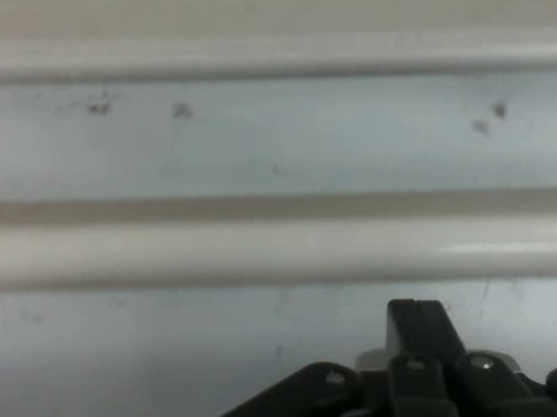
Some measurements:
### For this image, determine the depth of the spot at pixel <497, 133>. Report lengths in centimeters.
30 cm

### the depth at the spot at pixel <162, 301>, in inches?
11 in

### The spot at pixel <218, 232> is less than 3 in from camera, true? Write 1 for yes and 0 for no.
0

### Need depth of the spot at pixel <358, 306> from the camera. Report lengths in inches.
11 in

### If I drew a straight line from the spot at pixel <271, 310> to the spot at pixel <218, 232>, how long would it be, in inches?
4 in

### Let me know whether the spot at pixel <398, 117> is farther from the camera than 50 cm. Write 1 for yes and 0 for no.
0

